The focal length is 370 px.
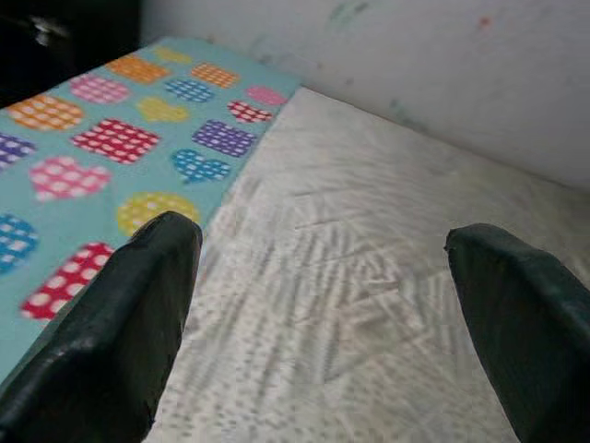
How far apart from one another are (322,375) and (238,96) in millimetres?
851

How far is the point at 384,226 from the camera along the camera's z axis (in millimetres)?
827

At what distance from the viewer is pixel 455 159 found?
4.190 ft

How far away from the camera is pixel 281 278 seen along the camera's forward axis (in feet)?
2.030

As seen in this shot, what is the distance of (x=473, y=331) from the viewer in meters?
0.093

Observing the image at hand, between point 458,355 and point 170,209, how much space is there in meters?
0.538

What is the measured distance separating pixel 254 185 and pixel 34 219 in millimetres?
390

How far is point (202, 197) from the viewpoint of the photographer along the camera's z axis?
71.5 cm

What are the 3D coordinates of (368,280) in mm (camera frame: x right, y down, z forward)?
(130, 110, 677)

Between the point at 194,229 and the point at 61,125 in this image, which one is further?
the point at 61,125

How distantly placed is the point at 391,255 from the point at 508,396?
0.693 metres

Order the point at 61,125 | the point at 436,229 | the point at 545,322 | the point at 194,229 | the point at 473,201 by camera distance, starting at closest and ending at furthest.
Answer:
the point at 545,322
the point at 194,229
the point at 61,125
the point at 436,229
the point at 473,201

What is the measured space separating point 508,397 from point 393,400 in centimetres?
48.5

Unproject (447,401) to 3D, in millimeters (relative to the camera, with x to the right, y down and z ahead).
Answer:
(214, 256, 532)

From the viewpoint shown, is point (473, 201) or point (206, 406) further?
point (473, 201)

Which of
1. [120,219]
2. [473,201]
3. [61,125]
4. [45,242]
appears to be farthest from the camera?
[473,201]

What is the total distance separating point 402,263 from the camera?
2.437ft

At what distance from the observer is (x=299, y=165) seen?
3.020 feet

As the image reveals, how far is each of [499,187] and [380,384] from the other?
91.8 centimetres

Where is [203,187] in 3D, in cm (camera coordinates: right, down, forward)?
(-18.0, -6.0, 73.9)

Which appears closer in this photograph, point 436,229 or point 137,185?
point 137,185

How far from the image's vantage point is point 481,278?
8.7cm

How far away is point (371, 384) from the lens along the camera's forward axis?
51.7 centimetres
